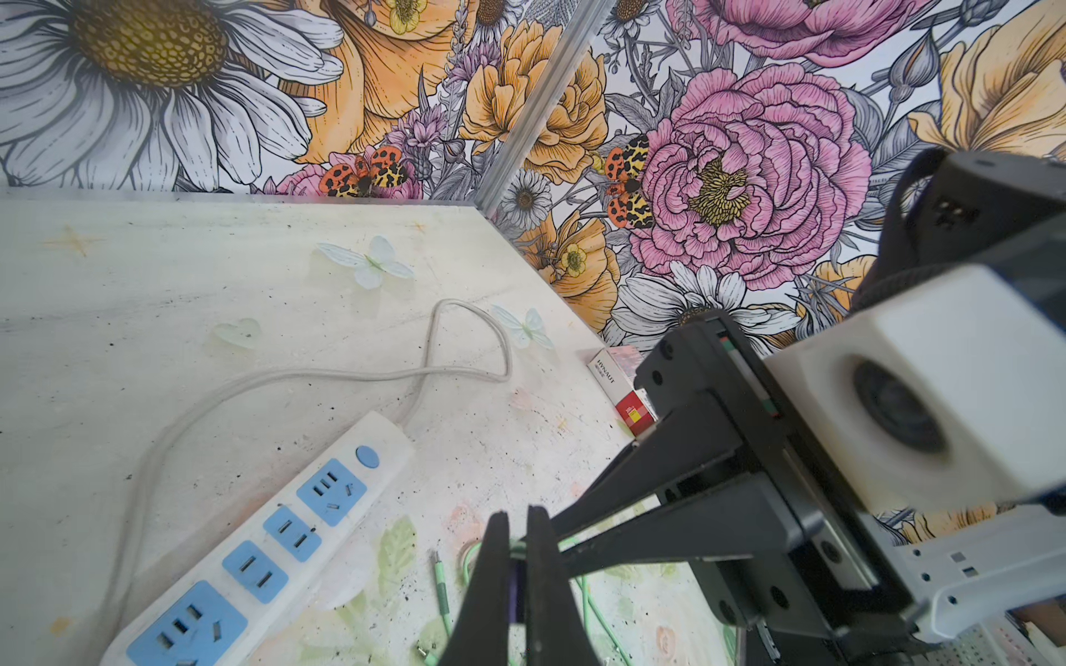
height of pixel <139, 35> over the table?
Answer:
11.9 centimetres
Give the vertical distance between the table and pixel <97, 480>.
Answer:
0.0 centimetres
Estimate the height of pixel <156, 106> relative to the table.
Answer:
6.3 centimetres
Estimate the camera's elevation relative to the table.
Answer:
30.7 centimetres
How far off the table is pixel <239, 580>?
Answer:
2.9 centimetres
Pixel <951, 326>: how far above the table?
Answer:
31.3 centimetres
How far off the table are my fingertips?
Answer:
22.4 centimetres
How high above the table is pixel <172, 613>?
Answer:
2.9 centimetres
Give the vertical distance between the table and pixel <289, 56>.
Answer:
14.3 centimetres
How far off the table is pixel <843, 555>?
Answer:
25.7 centimetres
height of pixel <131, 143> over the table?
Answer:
2.3 centimetres
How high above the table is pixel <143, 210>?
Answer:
0.0 centimetres
